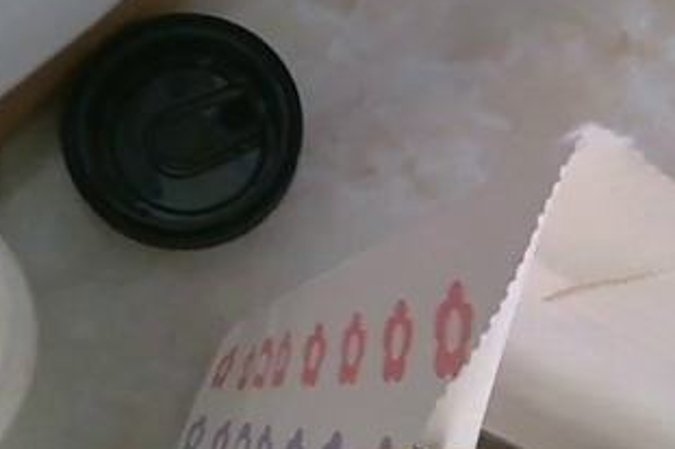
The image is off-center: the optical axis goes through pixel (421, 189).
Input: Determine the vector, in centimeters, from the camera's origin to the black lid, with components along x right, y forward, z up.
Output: -9.5, 33.9, 2.9
